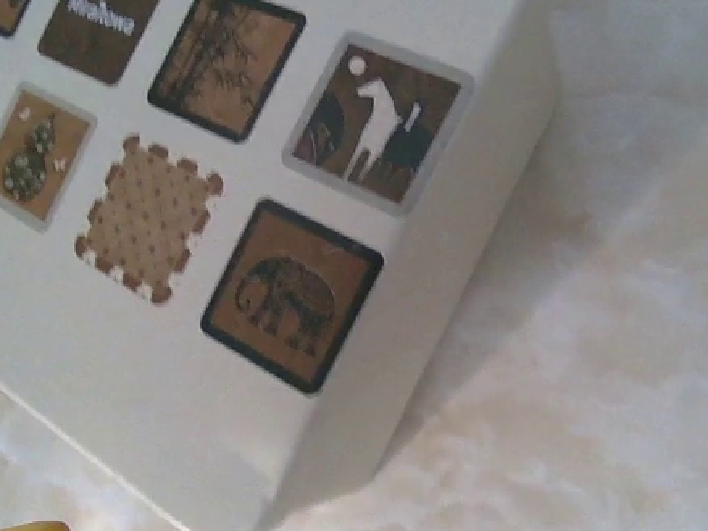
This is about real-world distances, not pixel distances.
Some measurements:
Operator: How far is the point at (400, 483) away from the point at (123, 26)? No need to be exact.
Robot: 0.17 m
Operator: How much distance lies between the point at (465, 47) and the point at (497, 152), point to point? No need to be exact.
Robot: 0.04 m
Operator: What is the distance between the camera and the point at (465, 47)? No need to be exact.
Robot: 0.16 m
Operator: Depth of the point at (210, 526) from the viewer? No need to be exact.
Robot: 0.16 m
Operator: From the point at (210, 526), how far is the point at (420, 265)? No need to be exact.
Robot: 0.09 m
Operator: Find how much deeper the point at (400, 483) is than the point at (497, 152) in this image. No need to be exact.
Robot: 0.04 m
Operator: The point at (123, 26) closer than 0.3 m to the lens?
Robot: yes
